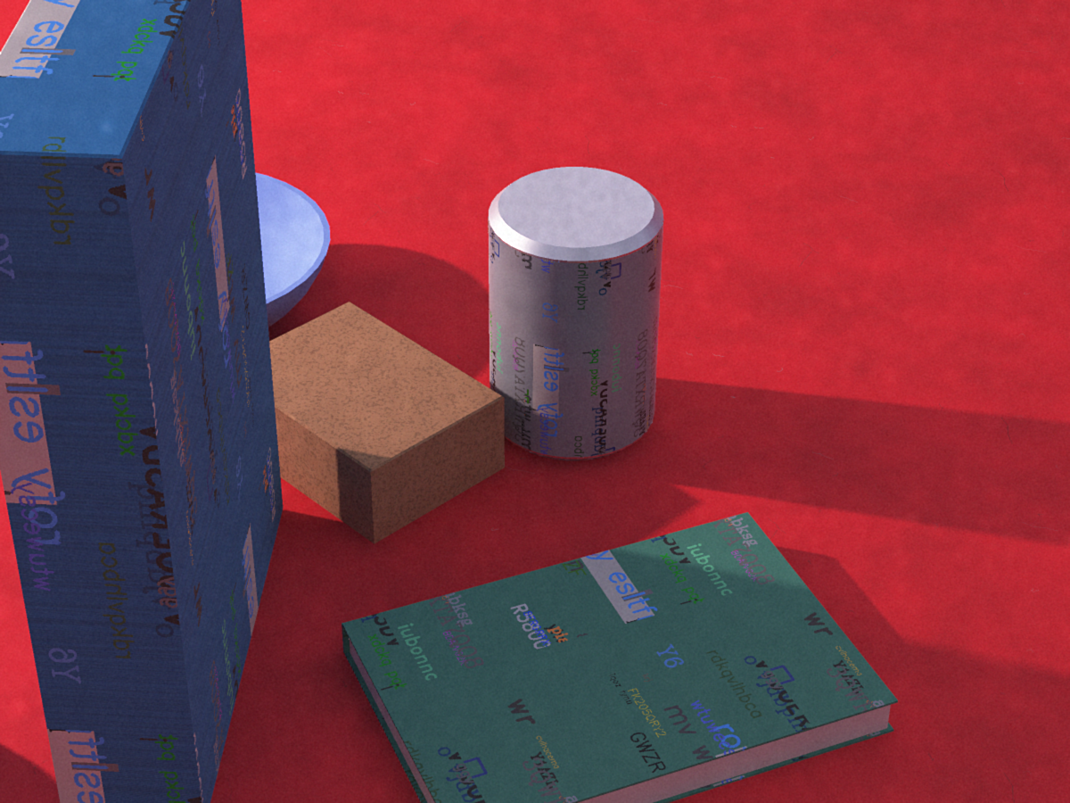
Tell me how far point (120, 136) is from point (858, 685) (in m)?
0.356

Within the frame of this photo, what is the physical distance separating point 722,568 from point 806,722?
9.0 centimetres

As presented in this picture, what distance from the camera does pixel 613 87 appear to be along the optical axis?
1219mm

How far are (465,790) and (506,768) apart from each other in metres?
0.018

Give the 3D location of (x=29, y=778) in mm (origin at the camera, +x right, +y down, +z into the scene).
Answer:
(-185, 138, 783)

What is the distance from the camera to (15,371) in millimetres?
649

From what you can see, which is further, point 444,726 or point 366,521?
point 366,521

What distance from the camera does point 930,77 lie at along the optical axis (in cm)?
123.1

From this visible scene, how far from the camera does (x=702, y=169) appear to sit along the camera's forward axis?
1.145 m

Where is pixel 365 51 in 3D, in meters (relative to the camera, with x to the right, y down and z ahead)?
(-0.100, -0.205, 1.254)

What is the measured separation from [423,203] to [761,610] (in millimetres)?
365

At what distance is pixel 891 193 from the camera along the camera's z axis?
1125 mm

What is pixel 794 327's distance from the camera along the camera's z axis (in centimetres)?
102.3

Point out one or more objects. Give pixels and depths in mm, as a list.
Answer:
- book (618, 675): 805 mm

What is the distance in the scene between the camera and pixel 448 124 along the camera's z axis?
118.3 centimetres

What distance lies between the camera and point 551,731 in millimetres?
781

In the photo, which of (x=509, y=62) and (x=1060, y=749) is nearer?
(x=1060, y=749)

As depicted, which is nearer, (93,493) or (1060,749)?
(93,493)
